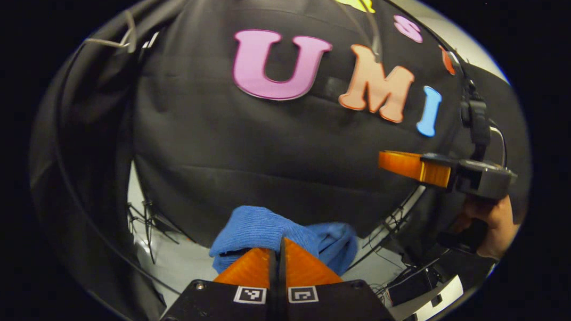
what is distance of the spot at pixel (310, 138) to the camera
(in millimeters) 545 mm
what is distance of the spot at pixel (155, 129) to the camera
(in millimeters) 445 mm
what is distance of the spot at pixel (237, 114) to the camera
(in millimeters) 479 mm
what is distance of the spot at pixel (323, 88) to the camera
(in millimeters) 483 mm
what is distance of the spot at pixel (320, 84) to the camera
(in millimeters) 475 mm
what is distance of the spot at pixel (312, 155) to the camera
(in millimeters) 571 mm
